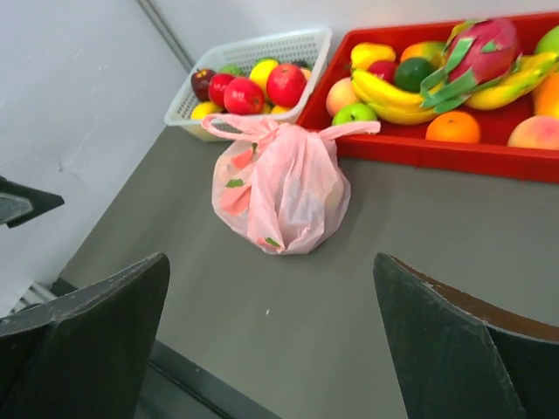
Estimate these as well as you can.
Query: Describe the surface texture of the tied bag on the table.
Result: The bag is thin, crinkled and slightly see-through.
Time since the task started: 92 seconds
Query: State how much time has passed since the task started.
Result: 92 seconds have passed since the task started.
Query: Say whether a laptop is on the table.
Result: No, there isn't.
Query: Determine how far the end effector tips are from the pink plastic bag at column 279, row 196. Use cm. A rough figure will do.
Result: 36
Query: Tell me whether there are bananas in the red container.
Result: Yes, there are bananas in the red container.
